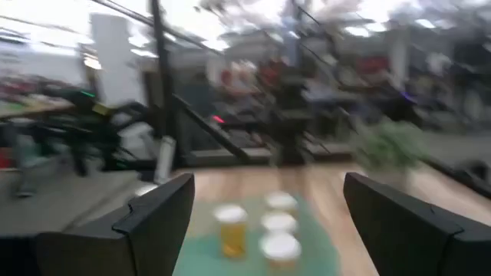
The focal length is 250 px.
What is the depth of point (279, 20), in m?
3.28
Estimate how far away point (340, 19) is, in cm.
343.7
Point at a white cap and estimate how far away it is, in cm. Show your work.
Location: (280, 245)
Edge pixels: (260, 246), (300, 246)
Span in pixels = 300 - 260 = 40 px
True span ≈ 4.6 cm
Distance = focal length * true span / span in pixels = 250 * 4.6 / 40 = 28.8 cm
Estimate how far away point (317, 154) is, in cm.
76.3
